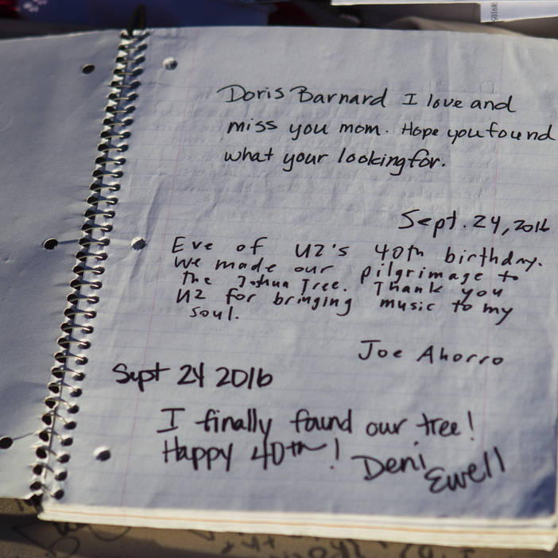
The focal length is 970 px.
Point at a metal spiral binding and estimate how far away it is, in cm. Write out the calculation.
Location: (87, 273)
Opposite edges: (40, 493), (133, 32)
Span in pixels = sqrt((133 - 40)**2 + (493 - 32)**2) = 470 px
Real span ~ 21.5 cm
Distance = focal length * real span / span in pixels = 970 * 21.5 / 470 = 44.4 cm
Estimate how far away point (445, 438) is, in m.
0.41
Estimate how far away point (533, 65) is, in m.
0.47
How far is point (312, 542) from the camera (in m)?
0.42
